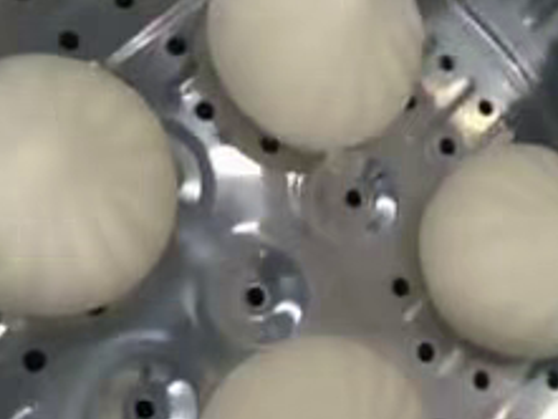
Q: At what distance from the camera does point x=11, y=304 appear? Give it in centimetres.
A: 23.6 centimetres.
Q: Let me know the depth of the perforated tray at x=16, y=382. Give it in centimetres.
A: 25.2 centimetres.
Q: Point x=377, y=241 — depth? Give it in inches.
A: 11.5 inches.
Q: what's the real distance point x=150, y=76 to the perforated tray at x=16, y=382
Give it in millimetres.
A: 109 millimetres.
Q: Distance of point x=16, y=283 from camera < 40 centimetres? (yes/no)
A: Yes.
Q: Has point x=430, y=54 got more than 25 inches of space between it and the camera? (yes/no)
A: No.
